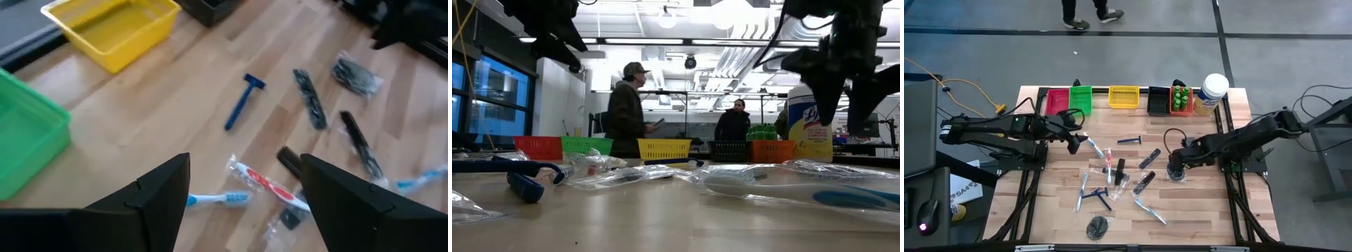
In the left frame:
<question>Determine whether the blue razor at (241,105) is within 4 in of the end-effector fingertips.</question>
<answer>No.</answer>
